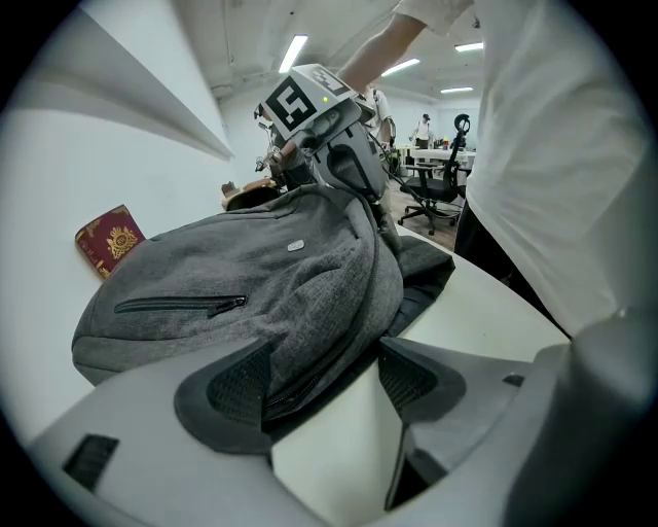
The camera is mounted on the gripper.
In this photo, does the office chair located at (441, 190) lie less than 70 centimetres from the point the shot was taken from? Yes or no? No.
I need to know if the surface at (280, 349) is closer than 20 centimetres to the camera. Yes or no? Yes.
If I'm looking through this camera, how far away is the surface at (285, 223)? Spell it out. Eighteen centimetres.
